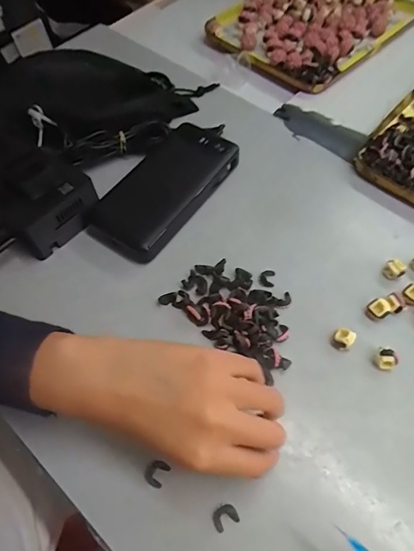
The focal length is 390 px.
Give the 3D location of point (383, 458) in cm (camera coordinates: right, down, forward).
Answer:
(12.4, 12.9, 26.9)

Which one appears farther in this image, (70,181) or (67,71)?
(67,71)

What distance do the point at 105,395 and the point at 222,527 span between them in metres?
0.12

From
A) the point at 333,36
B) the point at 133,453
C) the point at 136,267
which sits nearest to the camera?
the point at 133,453

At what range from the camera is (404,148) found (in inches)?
15.34

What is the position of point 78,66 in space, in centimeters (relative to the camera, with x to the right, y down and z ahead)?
(-14.7, -24.0, 44.9)

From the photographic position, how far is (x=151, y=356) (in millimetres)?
233

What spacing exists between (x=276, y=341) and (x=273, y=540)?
132 mm

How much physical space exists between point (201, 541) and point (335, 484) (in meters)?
0.10

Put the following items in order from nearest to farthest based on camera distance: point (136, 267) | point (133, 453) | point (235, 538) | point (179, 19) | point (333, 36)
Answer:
point (235, 538), point (133, 453), point (136, 267), point (333, 36), point (179, 19)

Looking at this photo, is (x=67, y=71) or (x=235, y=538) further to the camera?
(x=67, y=71)

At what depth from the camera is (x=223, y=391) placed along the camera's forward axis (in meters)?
0.22

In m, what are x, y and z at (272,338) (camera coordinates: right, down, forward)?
(0.052, 0.050, 0.303)

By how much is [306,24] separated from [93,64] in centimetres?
28.0

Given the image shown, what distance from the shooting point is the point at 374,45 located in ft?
1.60

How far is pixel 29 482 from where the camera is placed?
1.418ft

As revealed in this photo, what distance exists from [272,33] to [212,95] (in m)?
0.14

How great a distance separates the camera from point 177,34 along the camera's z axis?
0.63 meters

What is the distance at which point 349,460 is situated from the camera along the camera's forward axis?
26.8cm

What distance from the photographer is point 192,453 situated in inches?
8.12

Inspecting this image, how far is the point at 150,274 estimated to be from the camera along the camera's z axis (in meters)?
0.33

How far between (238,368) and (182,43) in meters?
0.61

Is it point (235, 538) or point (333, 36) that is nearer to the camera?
point (235, 538)
